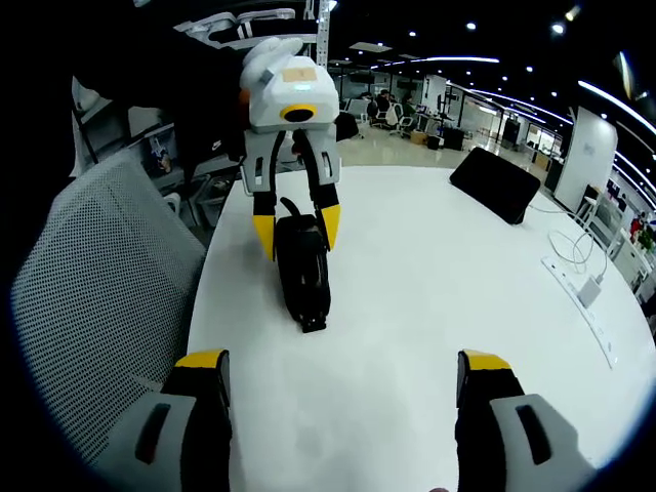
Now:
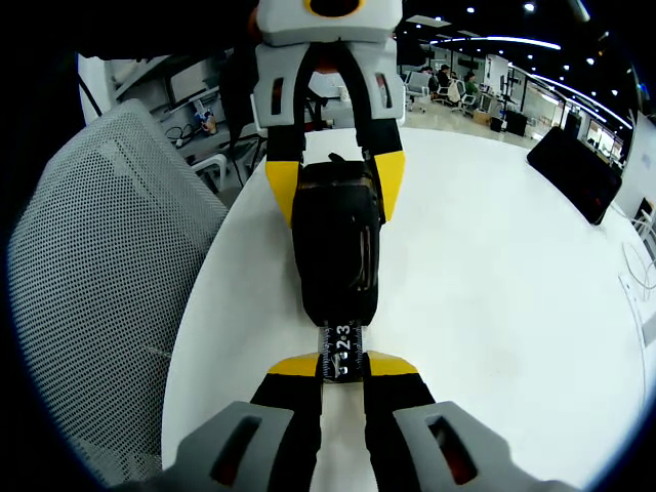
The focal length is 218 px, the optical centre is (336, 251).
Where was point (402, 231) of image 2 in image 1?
[343, 252]
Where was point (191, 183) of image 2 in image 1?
[175, 223]
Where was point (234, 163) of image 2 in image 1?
[187, 201]
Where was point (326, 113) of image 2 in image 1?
hidden
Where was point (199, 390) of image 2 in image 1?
hidden
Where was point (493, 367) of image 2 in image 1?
[422, 331]
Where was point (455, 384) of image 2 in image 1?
[395, 344]
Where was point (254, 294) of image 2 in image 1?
[245, 306]
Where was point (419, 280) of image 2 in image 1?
[358, 283]
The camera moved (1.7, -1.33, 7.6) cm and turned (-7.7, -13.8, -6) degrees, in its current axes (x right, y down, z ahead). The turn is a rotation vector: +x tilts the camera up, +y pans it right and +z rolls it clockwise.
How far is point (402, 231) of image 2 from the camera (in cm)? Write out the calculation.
In image 1: (343, 252)
Lens distortion: small
Without the rotation = (343, 252) rotated by (7.7, 13.8, 6) degrees = (399, 226)
Disparity in y = 226 - 231 = -5 px, too small to triangulate
Depth by eye ≈ 19.4 cm
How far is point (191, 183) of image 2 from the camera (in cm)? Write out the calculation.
In image 1: (175, 223)
Lens distortion: too large to triangulate
Depth by eye ≈ 20.4 cm
